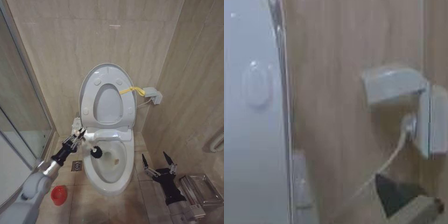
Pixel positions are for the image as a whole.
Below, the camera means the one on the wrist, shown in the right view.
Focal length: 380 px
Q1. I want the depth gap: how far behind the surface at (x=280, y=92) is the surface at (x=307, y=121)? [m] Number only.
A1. 0.367

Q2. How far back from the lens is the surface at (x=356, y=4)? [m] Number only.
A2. 0.864

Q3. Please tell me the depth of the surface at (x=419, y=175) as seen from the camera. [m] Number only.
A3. 0.883

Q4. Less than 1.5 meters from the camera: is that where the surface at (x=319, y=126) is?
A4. yes

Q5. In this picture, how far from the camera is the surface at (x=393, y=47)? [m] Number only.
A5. 0.881

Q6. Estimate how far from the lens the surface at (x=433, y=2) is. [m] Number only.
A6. 0.806

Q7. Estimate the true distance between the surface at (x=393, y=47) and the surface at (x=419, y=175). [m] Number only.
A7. 0.220

